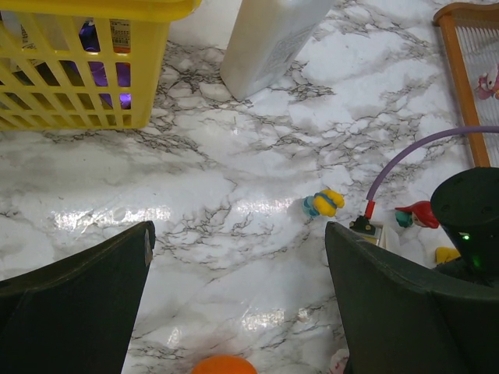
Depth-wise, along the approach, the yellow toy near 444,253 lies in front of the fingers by 11.5 centimeters.
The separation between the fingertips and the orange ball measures 19.0 centimeters.
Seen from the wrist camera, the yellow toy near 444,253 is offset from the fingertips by 26.7 centimeters to the right.
